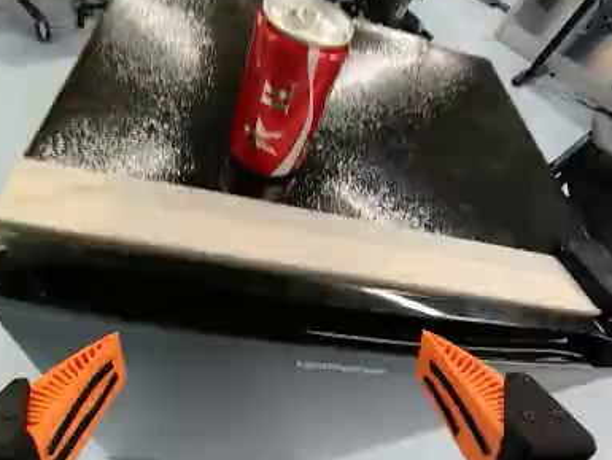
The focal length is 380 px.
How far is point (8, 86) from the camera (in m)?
1.357
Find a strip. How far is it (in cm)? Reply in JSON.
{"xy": [272, 237], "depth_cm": 24.8}
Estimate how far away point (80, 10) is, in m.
1.685
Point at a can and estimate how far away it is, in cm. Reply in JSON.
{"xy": [288, 96], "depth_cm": 23.0}
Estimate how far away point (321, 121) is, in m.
0.338
